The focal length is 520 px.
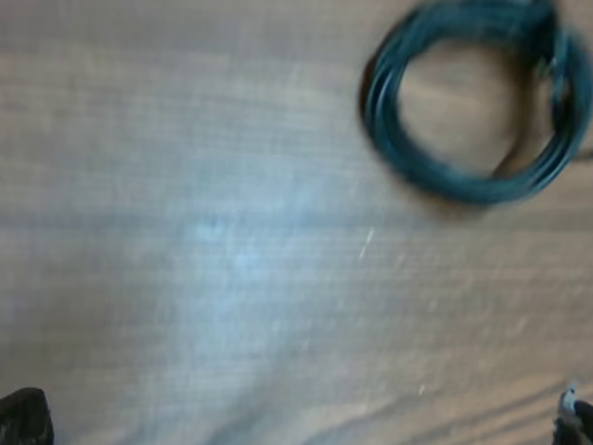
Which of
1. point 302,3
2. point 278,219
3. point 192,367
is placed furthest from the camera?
point 302,3

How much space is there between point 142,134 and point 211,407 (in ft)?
0.407

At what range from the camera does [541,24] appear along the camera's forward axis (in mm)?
261

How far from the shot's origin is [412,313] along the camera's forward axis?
25.6 cm

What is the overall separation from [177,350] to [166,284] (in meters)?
0.029

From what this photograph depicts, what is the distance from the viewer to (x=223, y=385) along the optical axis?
0.227 metres

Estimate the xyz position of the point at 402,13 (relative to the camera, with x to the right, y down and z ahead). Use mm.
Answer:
(57, -112, 280)

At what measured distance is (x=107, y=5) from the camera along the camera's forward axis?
23.8cm

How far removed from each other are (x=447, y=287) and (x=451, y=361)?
0.037 m

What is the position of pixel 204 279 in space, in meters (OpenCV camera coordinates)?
(-0.041, 0.026, 0.232)

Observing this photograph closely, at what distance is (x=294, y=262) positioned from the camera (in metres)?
0.244

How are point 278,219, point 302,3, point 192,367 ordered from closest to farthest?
point 192,367 < point 278,219 < point 302,3

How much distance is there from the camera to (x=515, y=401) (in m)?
0.264

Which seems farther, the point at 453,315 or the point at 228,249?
the point at 453,315

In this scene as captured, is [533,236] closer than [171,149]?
No

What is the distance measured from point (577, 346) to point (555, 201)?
8.2 centimetres

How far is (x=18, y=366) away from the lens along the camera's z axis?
20.7 cm

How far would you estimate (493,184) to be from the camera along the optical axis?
0.246 metres

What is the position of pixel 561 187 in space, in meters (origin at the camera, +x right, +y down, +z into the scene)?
(0.152, -0.020, 0.292)

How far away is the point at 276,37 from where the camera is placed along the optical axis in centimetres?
25.8

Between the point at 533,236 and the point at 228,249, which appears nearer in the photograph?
the point at 228,249

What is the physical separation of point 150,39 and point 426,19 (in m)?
0.135

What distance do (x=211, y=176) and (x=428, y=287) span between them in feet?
0.396
